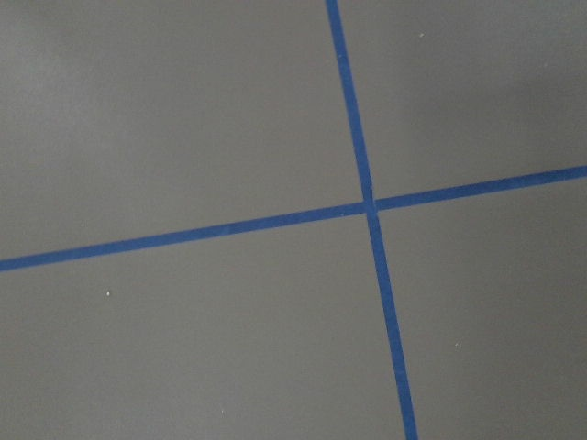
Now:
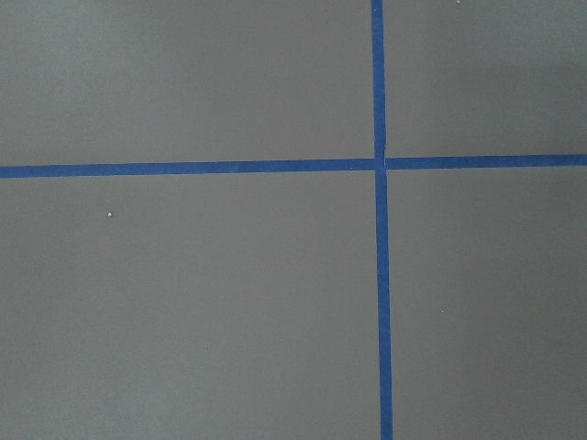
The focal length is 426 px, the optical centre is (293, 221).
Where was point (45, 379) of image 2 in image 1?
[74, 420]
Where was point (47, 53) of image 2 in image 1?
[39, 85]
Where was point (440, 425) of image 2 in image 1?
[486, 425]
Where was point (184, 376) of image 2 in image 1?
[217, 401]
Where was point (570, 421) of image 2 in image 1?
out of view
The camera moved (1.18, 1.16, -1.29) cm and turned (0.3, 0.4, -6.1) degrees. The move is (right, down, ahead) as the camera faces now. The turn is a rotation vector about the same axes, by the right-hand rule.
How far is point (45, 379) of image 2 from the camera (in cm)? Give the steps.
In image 1: (74, 420)
Lens distortion: small
With the camera's turn undone = (74, 420) rotated by (-0.3, -0.4, 6.1) degrees = (50, 399)
Parallax in y = 399 − 379 = 20 px
Pixels from centre = 399 − 221 = 178 px
Depth = (focal length × move down − pixels from centre × move ahead) ÷ parallax = (426 × 1.16 − 178 × (-1.29)) ÷ 20 = (494.16 − (-229.62)) ÷ 20 = 723.78 ÷ 20 = 36.2 cm
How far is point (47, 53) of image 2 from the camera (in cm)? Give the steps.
In image 1: (39, 85)
Lens distortion: small
With the camera's turn undone = (39, 85) rotated by (-0.3, -0.4, 6.1) degrees = (51, 60)
Parallax in y = 60 − 53 = 7 px, too small to triangulate
Depth by eye ≈ 37.7 cm
